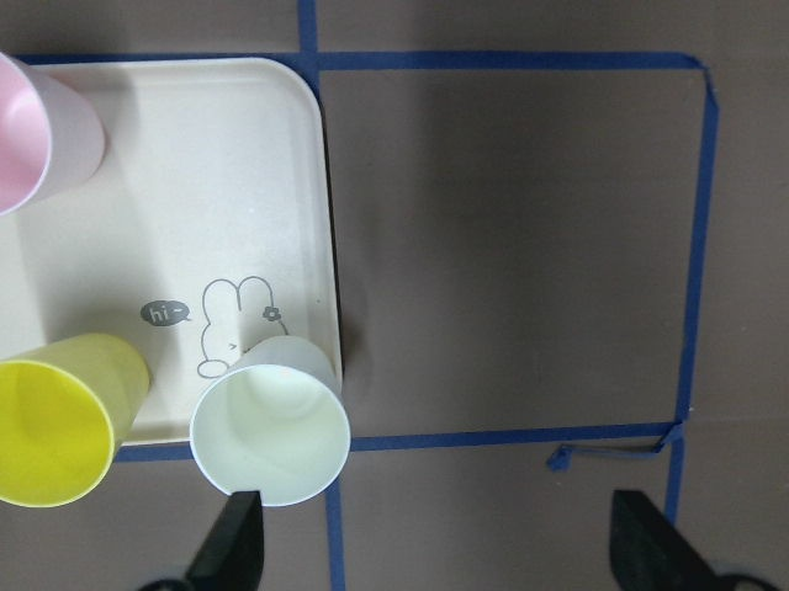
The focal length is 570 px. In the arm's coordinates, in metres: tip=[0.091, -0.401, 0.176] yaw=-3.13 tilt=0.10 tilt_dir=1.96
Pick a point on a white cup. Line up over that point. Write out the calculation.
White cup: pixel (269, 430)
Going straight down, the gripper lands at: (408, 328)
Gap right in the image ≈ -0.082 m
Gap up in the image ≈ -0.048 m
Image right, in the arm's axes = (cos(yaw), sin(yaw)) = (cos(-3.13), sin(-3.13)) = (-1.000, -0.012)
Image up, in the arm's axes = (-sin(yaw), cos(yaw)) = (0.012, -1.000)
Move = gap right × image right + gap up × image up = -0.082 × (-1.000, -0.012) + (-0.048) × (0.012, -1.000) = (0.081, 0.049) m
Target = tip + move = (0.091, -0.401) + (0.081, 0.049) = (0.172, -0.352) m
Length of the move = √(0.081² + 0.049²) = 0.095 m
Lined up to begin with (within 0.02 m)? 0.095 ≥ 0.02, so no
